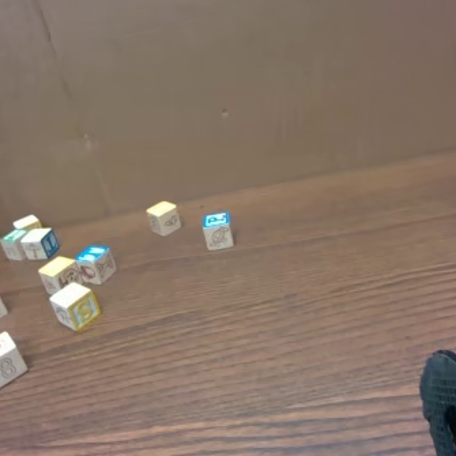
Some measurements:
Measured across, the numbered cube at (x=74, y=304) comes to 0.04 m.
